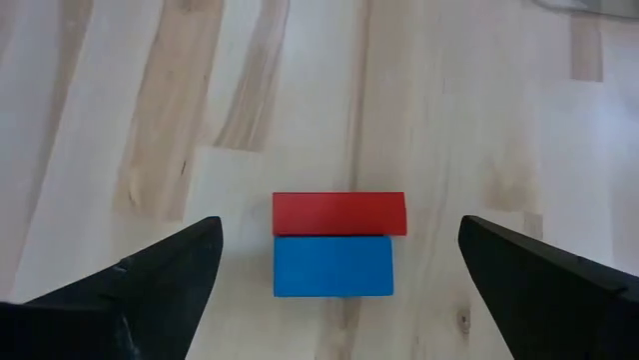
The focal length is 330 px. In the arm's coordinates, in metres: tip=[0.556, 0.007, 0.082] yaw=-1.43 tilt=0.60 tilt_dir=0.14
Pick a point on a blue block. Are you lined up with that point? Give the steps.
Blue block: at (332, 265)
Spot straight below the gripper: (338, 240)
Gap right in the picture: about -0.003 m
Gap up in the picture: about -0.012 m
Picture right, in the arm's axes = (cos(yaw), sin(yaw)) = (cos(-1.43), sin(-1.43)) = (0.140, -0.990)
Picture up, in the arm's axes = (-sin(yaw), cos(yaw)) = (0.990, 0.140)
Move = gap right * picture right + gap up * picture up = -0.003 * (0.140, -0.990) + (-0.012) * (0.990, 0.140) = (-0.012, 0.001) m
New position = tip + move = (0.556, 0.007) + (-0.012, 0.001) = (0.544, 0.008) m
Length of the move = sqrt((-0.012)^2 + 0.001^2) = 0.012 m
Lined up (within 0.02 m)? 0.012 < 0.02, so yes
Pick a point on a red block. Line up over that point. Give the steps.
Red block: at (339, 212)
Spot straight below the gripper: (338, 240)
Gap right in the picture: about 0.002 m
Gap up in the picture: about 0.016 m
Picture right, in the arm's axes = (cos(yaw), sin(yaw)) = (cos(-1.43), sin(-1.43)) = (0.140, -0.990)
Picture up, in the arm's axes = (-sin(yaw), cos(yaw)) = (0.990, 0.140)
Move = gap right * picture right + gap up * picture up = 0.002 * (0.140, -0.990) + 0.016 * (0.990, 0.140) = (0.016, 0.000) m
New position = tip + move = (0.556, 0.007) + (0.016, 0.000) = (0.572, 0.007) m
Length of the move = sqrt(0.016^2 + 0.000^2) = 0.016 m
Lined up already (within 0.02 m)? 0.016 < 0.02, so yes
